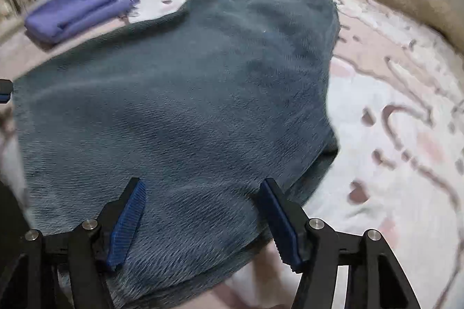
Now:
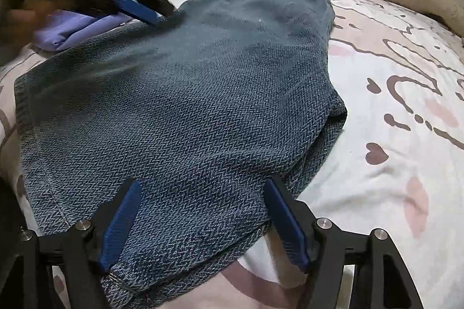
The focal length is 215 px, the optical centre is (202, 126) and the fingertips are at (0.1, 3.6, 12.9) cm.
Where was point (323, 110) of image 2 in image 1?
[318, 148]
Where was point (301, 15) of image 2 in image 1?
[307, 30]
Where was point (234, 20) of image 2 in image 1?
[238, 27]
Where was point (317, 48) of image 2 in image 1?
[319, 76]
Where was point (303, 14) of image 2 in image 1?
[308, 29]
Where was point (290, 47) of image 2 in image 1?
[291, 70]
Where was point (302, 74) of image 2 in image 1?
[301, 104]
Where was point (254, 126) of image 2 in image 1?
[249, 158]
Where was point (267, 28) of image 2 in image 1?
[270, 43]
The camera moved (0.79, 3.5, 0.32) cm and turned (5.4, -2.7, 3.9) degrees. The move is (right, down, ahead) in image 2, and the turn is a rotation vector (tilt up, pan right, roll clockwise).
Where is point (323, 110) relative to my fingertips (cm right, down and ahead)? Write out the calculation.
Same point in image 1: (318, 148)
Lens distortion: too large to triangulate
Depth by eye ≈ 13.0 cm
Right of the camera ≈ 8.3 cm
Down from the camera ≈ -1.1 cm
From the fingertips = (right, down, depth) - fingertips = (8.3, -1.1, 13.0) - (0.1, 3.6, 12.9) = (8.2, -4.7, 0.1) cm
Would the fingertips close on that exact spot? no
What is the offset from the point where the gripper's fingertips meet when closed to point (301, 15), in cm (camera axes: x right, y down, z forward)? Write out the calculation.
Same point in image 1: (307, 30)
Lens distortion: too large to triangulate
Depth by eye ≈ 24.5 cm
Right of the camera ≈ 13.7 cm
Down from the camera ≈ -15.4 cm
From the fingertips = (right, down, depth) - fingertips = (13.7, -15.4, 24.5) - (0.1, 3.6, 12.9) = (13.6, -19.0, 11.6) cm
Would the fingertips close on that exact spot? no
